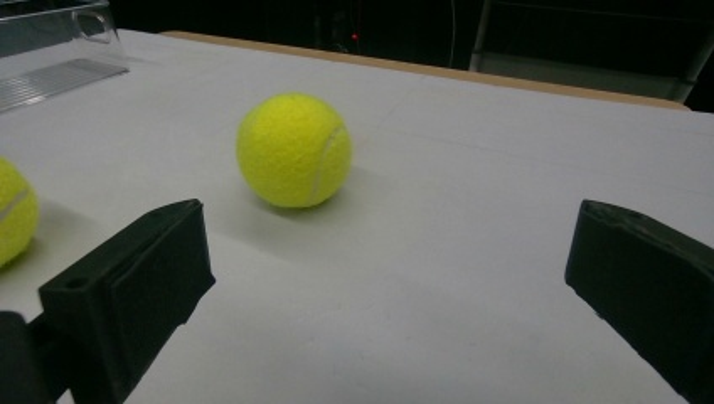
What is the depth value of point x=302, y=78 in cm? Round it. About 41cm.
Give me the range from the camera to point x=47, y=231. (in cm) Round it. About 21cm.
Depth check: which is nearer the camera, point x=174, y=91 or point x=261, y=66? Point x=174, y=91.
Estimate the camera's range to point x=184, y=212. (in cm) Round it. About 8cm.
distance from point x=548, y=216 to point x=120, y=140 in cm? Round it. About 32cm.
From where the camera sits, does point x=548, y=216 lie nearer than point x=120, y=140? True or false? True.
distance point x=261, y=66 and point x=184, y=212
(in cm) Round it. About 40cm.
